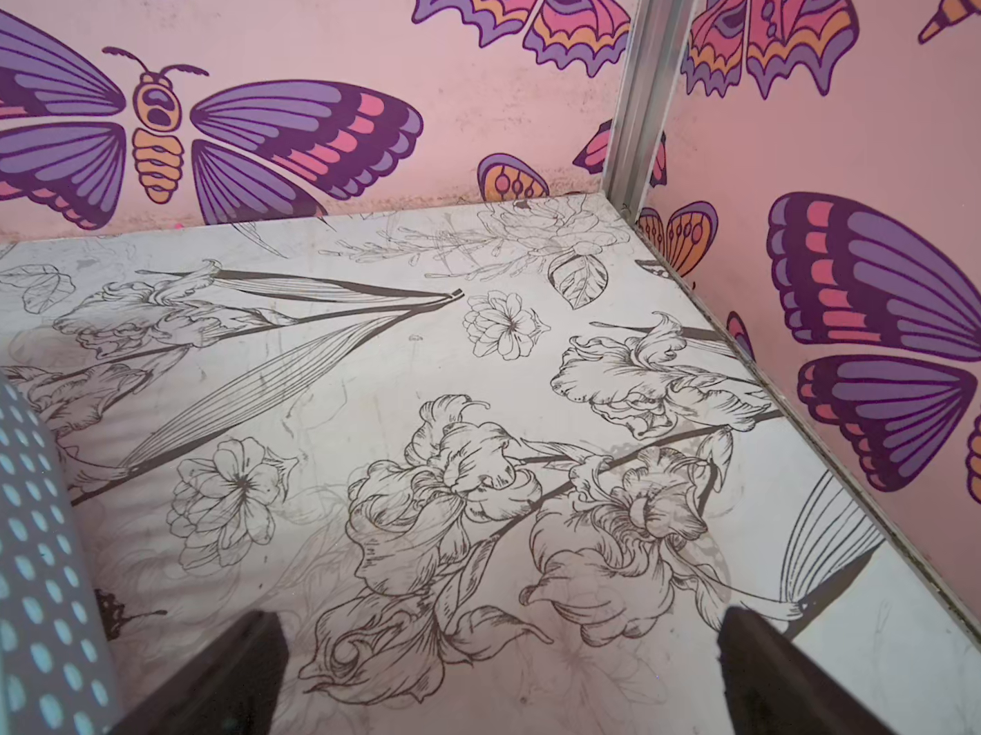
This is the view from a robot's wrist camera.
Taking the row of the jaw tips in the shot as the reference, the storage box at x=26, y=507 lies above it.
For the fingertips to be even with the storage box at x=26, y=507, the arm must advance 5.3 cm.
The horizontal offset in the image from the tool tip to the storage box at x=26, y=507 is 15.4 cm left.
